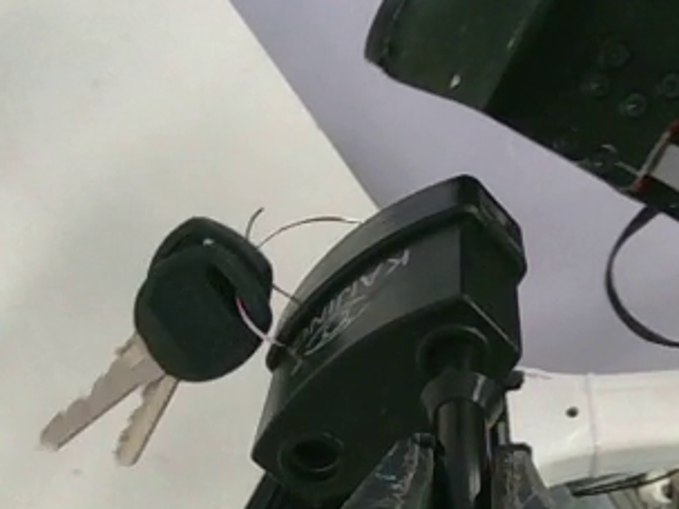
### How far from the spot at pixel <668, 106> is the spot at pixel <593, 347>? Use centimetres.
69.3

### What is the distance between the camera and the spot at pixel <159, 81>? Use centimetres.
66.4

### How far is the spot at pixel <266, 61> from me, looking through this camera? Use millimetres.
769

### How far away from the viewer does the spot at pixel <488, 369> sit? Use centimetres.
16.0

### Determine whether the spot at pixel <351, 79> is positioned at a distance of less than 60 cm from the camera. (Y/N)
N

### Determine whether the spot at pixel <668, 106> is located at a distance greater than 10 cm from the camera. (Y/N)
Y

